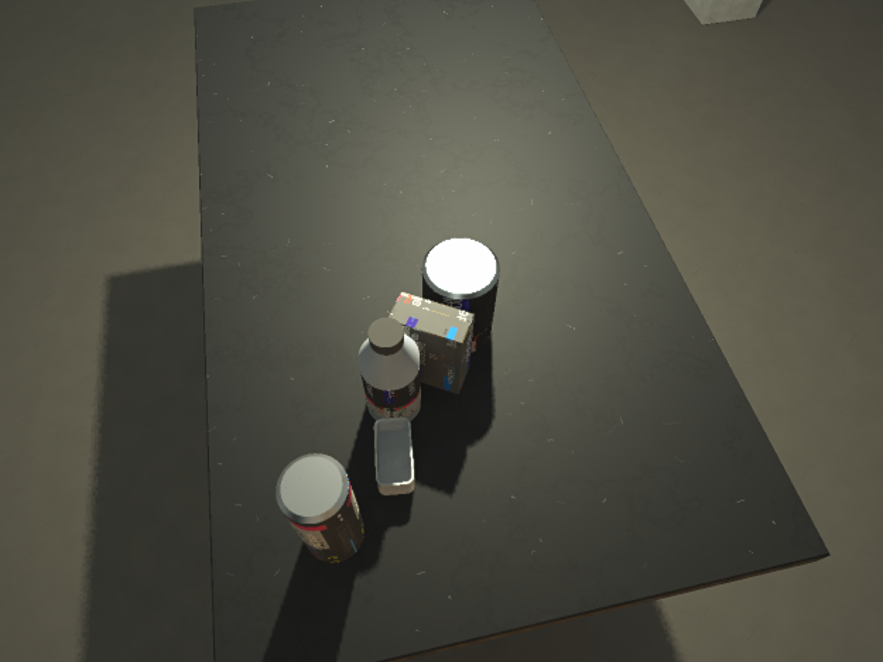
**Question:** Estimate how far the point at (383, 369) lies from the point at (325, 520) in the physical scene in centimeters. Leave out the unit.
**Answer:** 14.2

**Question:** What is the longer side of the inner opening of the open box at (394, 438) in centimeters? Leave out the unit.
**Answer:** 6.2

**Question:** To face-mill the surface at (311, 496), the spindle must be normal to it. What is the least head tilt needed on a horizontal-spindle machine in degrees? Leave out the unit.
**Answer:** 90

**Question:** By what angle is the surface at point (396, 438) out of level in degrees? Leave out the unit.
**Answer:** 2

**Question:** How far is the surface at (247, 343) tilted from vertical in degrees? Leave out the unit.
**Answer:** 90

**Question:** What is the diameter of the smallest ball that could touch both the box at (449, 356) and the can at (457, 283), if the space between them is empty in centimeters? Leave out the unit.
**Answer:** 0.5

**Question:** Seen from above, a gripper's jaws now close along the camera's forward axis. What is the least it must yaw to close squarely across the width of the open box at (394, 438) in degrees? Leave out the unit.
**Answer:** 85

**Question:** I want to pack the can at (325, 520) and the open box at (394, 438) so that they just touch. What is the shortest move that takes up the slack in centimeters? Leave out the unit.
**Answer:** 2.8

